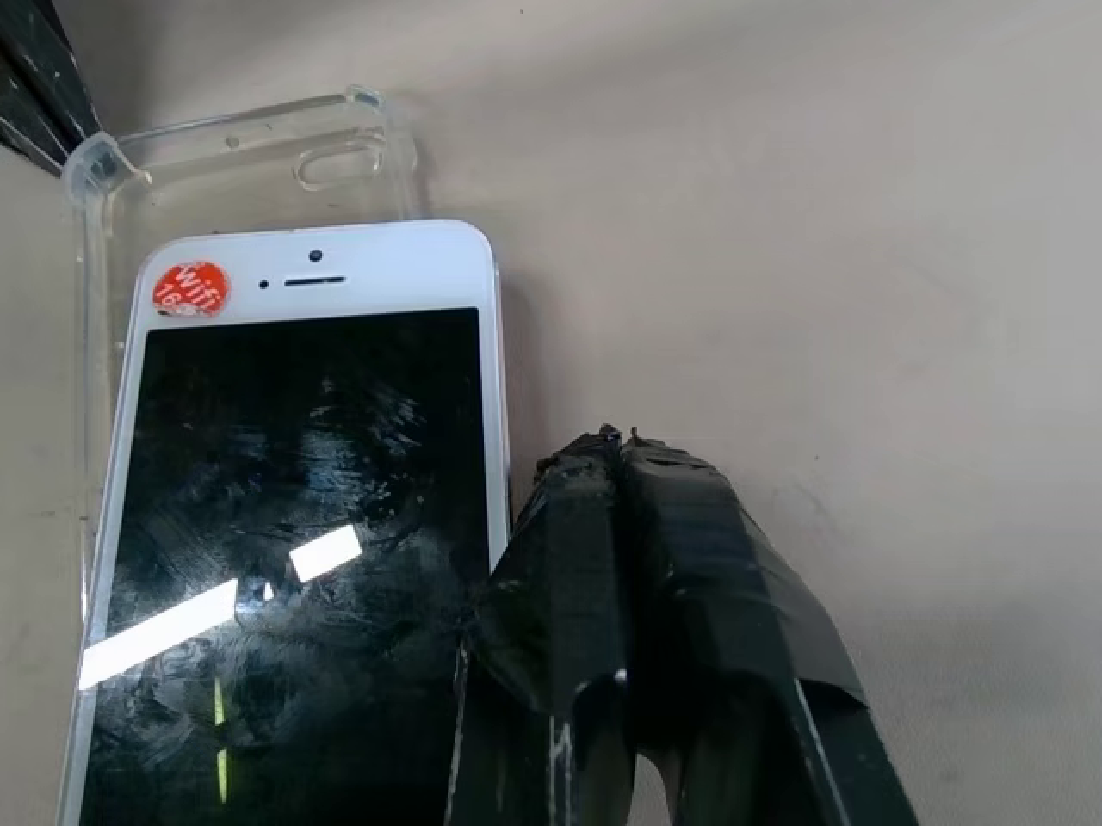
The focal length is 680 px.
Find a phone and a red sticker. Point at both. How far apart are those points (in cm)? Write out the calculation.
Phone: pixel (303, 523), depth ≈ 9.9 cm
Red sticker: pixel (193, 288), depth ≈ 11.4 cm
Offset in the image plane ≈ 4.5 cm
Depth offset = 11.4 - 9.9 = 1.5 cm
Straight-line distance = √(offset in the image plane² + depth offset²) = √(4.5² + 1.5²) = 4.7 cm
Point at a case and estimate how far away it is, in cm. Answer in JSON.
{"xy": [319, 162], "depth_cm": 13.5}
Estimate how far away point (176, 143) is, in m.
0.136
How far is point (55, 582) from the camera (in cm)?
10.9
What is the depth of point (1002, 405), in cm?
11.1
